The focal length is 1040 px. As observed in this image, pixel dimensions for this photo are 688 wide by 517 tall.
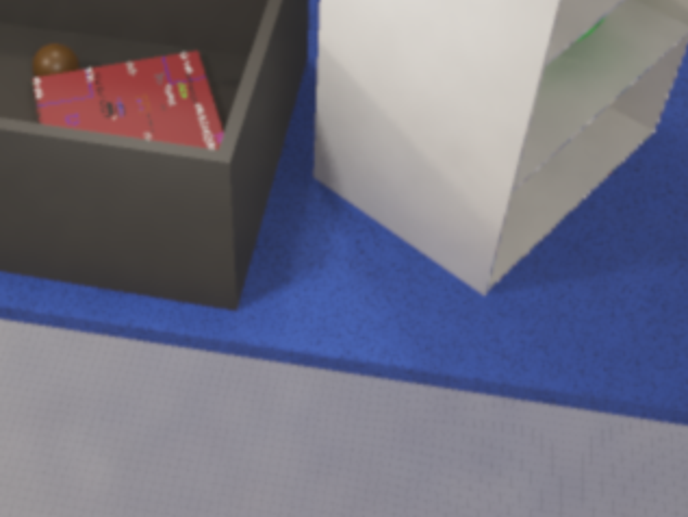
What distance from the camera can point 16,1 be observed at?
129.5cm

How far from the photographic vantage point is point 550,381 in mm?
1034

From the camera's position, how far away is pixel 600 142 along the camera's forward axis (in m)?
1.236

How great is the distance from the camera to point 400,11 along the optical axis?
927 millimetres

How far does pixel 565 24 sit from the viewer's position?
886 mm

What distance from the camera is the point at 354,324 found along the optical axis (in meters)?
1.063

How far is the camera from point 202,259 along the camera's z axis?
3.302 ft
